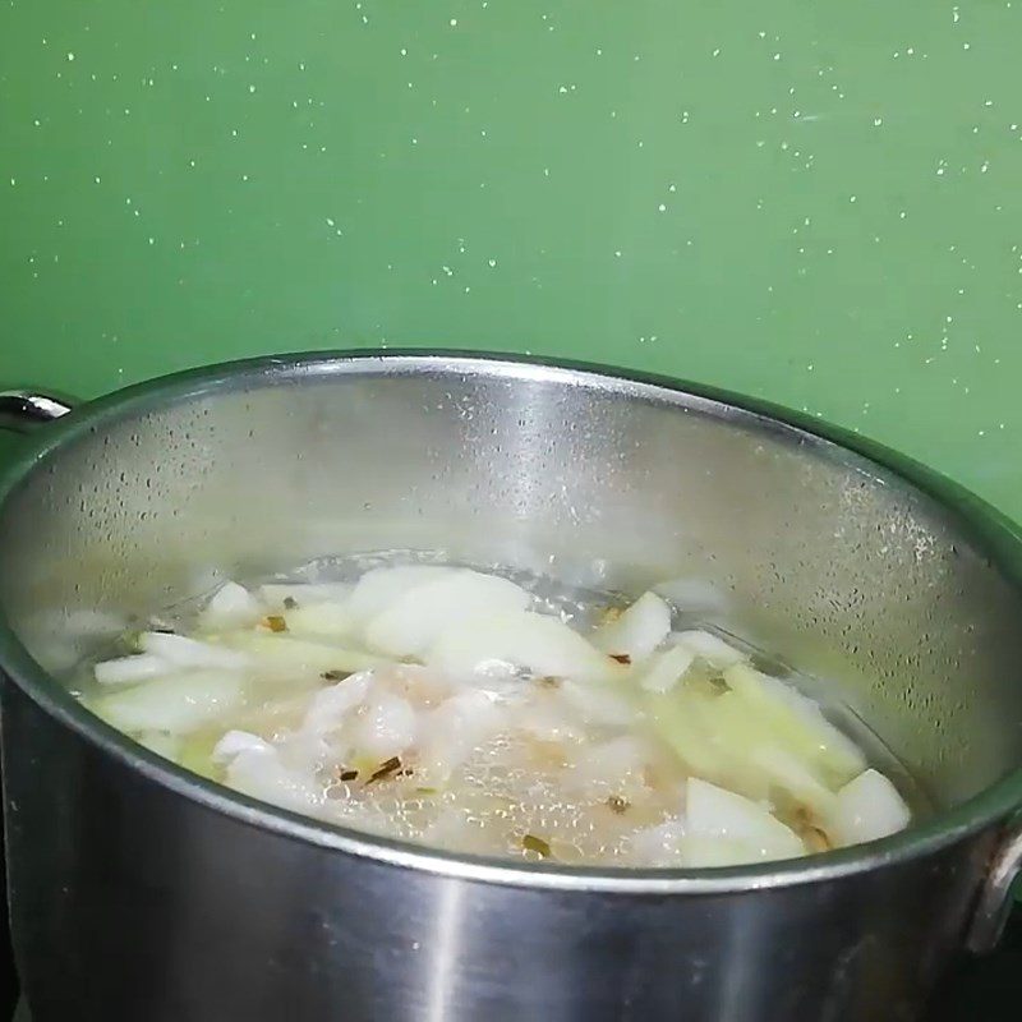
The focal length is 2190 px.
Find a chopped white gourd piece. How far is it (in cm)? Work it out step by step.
Position in the image: (520, 649)
Endpoints: (436, 641), (620, 664)
Apparent size = sqrt((620 - 436)^2 + (664 - 641)^2) = 185 px
Real size ≈ 4.2 cm
Distance = focal length * real size / apparent size = 2190 * 4.2 / 185 = 49.7 cm
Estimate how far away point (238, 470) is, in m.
0.500
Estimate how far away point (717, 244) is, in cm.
49.6
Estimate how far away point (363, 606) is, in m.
0.509
